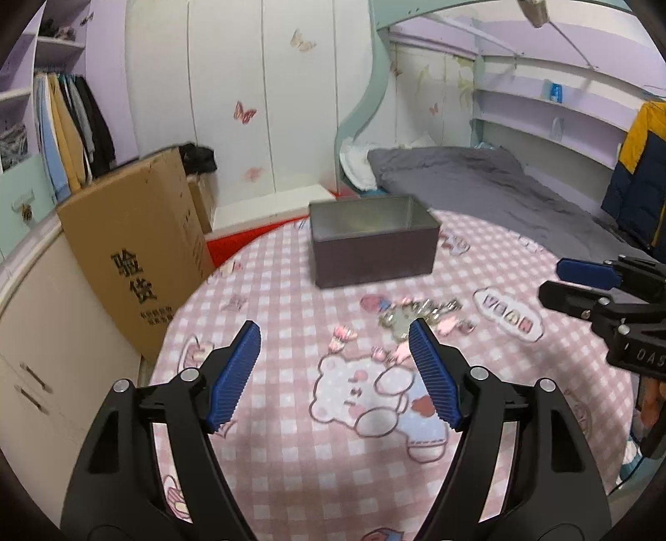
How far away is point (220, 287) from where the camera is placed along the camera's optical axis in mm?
296

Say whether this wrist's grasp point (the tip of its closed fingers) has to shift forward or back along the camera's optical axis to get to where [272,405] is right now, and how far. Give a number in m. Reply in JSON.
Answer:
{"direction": "forward", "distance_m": 0.046}

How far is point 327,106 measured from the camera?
1.259 metres

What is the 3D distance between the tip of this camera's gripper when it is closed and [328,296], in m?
0.150

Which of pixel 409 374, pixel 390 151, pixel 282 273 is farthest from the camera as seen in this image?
pixel 390 151

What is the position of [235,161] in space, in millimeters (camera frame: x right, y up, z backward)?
(-537, 515, -1255)

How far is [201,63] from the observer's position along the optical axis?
0.889 metres

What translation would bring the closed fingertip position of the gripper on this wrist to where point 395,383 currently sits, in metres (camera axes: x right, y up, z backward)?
(0.050, -0.068, -0.058)

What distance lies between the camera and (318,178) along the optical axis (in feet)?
4.862

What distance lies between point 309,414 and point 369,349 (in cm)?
8.0

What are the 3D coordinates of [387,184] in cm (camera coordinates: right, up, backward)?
(24.5, 34.1, -115.9)

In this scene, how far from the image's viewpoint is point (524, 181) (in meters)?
1.104

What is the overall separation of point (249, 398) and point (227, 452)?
52mm

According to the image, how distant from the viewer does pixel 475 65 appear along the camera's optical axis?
1304mm

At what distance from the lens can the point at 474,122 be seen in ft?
5.159

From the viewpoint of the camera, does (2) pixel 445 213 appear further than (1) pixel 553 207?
No

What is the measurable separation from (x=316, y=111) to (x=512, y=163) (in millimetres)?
1283

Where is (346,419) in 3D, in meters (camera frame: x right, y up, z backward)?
(0.009, -0.122, -0.165)

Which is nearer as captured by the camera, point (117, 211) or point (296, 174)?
point (117, 211)

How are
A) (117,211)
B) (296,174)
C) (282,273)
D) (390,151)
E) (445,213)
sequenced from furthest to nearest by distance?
(296,174)
(390,151)
(117,211)
(445,213)
(282,273)

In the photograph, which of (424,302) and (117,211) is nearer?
(424,302)

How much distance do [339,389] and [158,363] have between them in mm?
184

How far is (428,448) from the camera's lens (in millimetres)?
138

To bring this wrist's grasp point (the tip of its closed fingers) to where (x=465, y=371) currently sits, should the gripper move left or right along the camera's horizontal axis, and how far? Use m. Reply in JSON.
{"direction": "right", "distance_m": 0.044}

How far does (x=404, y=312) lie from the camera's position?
0.252 metres

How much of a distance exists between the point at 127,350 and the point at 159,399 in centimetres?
113.1

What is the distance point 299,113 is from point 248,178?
45.7 cm
